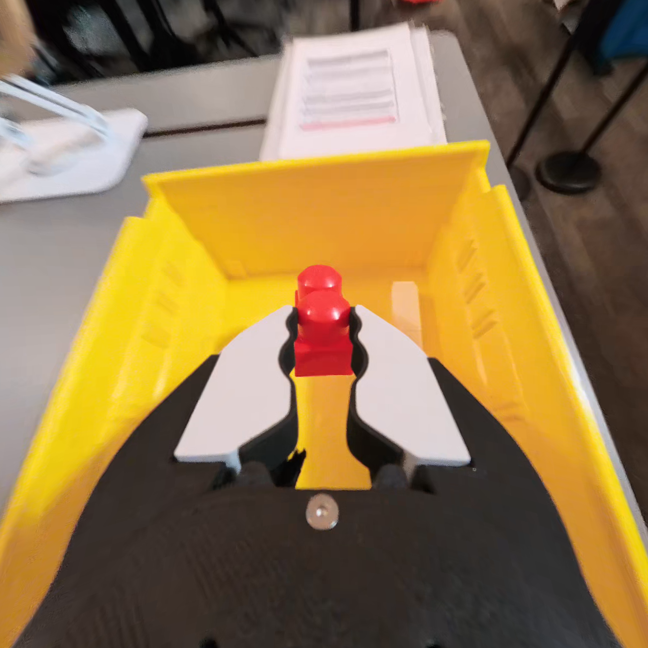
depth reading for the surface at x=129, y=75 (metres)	1.93
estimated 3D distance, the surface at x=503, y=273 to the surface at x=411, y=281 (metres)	0.10
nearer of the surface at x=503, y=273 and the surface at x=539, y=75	surface at x=503, y=273
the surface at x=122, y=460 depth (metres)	0.06
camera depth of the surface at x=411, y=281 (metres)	0.24
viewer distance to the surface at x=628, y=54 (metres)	1.41
